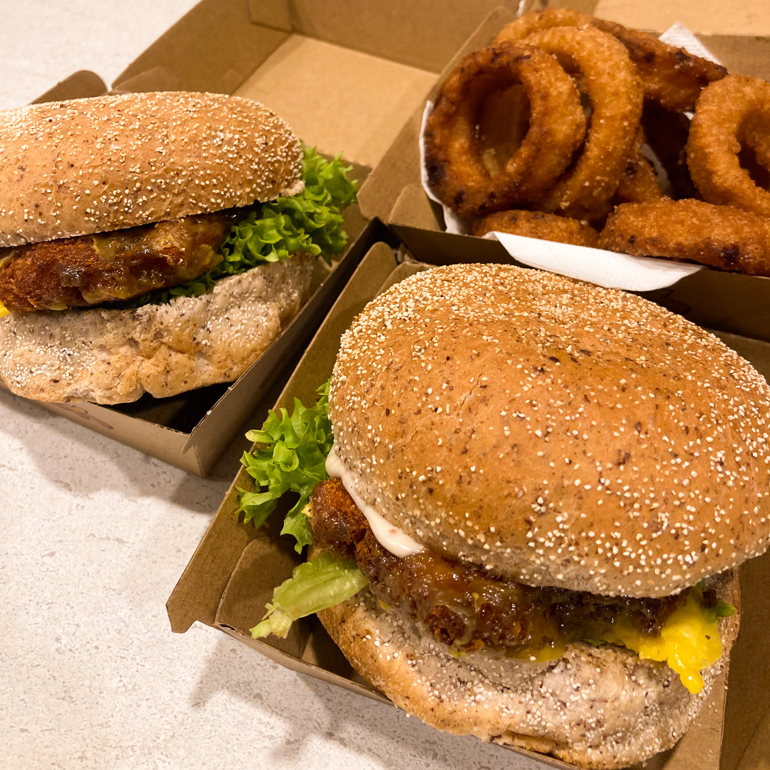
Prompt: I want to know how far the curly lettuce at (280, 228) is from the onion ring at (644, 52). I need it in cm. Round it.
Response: Straight line: 14 cm.

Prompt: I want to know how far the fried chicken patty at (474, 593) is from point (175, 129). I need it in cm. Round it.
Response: Straight line: 16 cm.

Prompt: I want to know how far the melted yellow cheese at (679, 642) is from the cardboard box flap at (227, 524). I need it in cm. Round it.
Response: Straight line: 12 cm.

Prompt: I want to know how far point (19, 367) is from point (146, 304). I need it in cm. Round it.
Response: Straight line: 5 cm.

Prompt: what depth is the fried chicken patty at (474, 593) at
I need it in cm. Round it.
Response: Approximately 19 cm.

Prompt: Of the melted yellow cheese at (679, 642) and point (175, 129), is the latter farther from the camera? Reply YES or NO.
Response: YES

